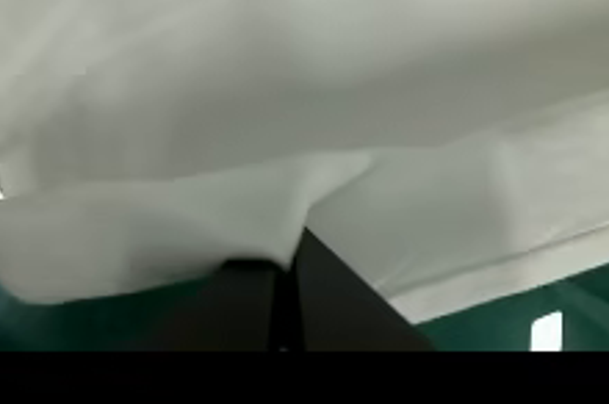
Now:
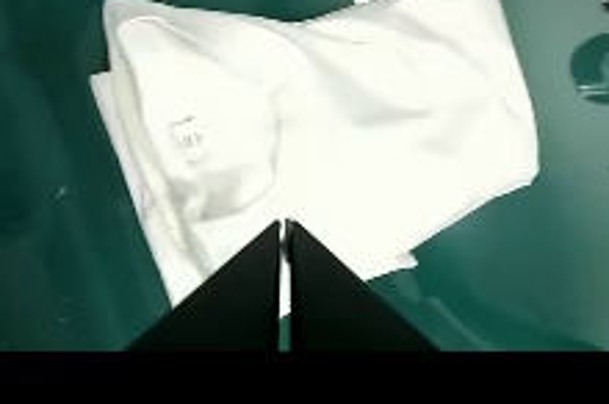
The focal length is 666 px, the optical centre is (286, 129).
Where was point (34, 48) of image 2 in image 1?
out of view
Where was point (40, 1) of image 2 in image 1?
out of view
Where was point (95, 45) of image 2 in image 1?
out of view
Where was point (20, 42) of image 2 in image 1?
out of view
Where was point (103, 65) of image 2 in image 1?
out of view
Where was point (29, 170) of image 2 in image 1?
out of view
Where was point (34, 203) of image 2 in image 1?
out of view
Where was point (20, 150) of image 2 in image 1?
out of view
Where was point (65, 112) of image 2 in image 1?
out of view
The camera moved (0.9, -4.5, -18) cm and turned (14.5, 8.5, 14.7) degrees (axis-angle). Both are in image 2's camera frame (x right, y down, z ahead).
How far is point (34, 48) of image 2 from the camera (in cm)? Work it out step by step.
In image 1: out of view, so can't triangulate
Estimated depth: about 37.0 cm
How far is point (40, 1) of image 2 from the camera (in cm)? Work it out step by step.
In image 1: out of view, so can't triangulate
Estimated depth: about 37.1 cm
